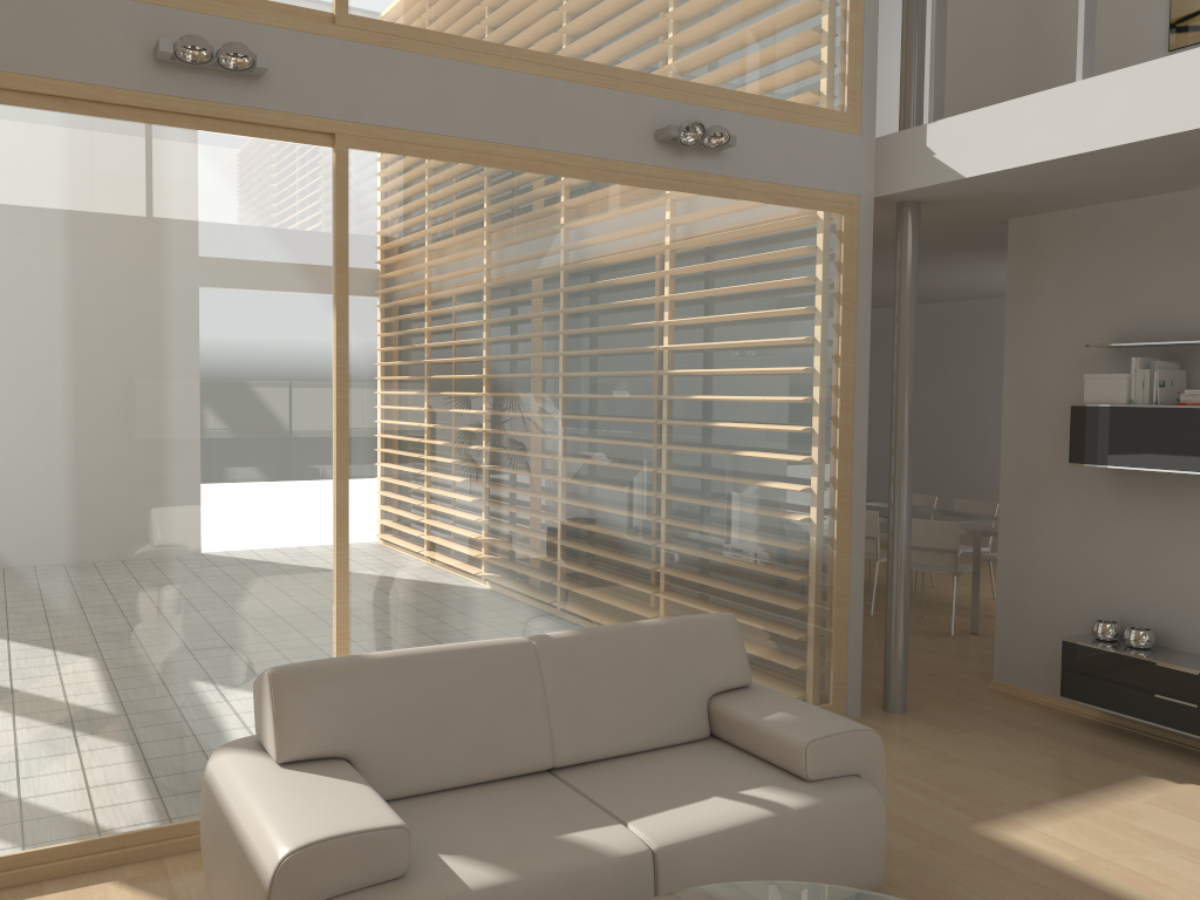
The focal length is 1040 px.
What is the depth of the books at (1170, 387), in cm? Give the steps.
Edges: (1170, 369), (1170, 405)
Actual size ≈ 17.1 cm
Apparent size = 405 - 369 = 36 px
Depth = focal length · actual size / apparent size = 1040 · 17.1 / 36 = 494.0 cm
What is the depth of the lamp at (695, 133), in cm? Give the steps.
Edges: (655, 131), (736, 139)
Actual size ≈ 36.3 cm
Apparent size = √((736 - 655)² + (139 - 131)²) = 81 px
Depth = focal length · actual size / apparent size = 1040 · 36.3 / 81 = 466.1 cm
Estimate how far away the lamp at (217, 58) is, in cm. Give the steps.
Edges: (155, 45), (267, 63)
Actual size ≈ 39.1 cm
Apparent size = √((267 - 155)² + (63 - 45)²) = 113 px
Depth = focal length · actual size / apparent size = 1040 · 39.1 / 113 = 359.9 cm
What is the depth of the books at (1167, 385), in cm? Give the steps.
Edges: (1167, 360), (1167, 404)
Actual size ≈ 21.1 cm
Apparent size = 404 - 360 = 44 px
Depth = focal length · actual size / apparent size = 1040 · 21.1 / 44 = 498.7 cm
